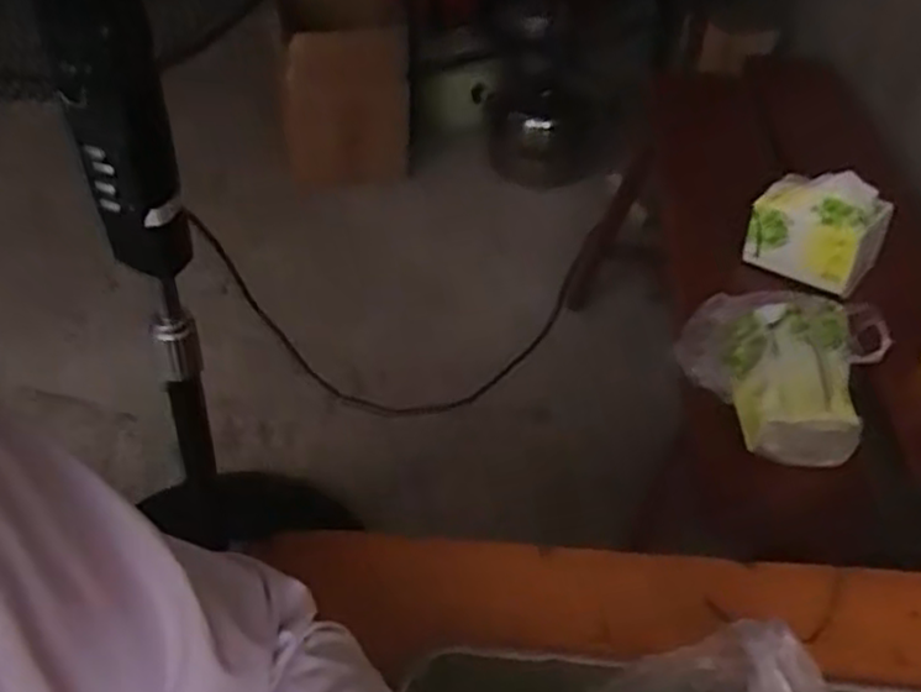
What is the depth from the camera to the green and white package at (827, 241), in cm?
101.8
